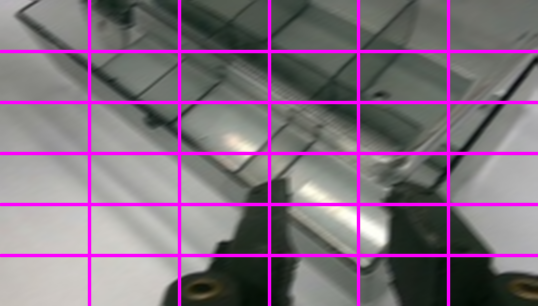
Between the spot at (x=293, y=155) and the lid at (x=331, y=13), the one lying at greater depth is the lid at (x=331, y=13).
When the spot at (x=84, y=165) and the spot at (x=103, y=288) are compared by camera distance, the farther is the spot at (x=84, y=165).
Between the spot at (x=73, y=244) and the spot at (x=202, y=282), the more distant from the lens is the spot at (x=73, y=244).
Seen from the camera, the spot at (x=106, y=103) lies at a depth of 20 centimeters.
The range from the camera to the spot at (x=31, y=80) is 25 centimeters.
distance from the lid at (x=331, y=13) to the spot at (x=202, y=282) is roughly 20 centimeters
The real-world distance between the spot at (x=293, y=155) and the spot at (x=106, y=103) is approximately 8 centimeters.
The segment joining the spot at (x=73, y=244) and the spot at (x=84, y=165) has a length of 4 centimeters.
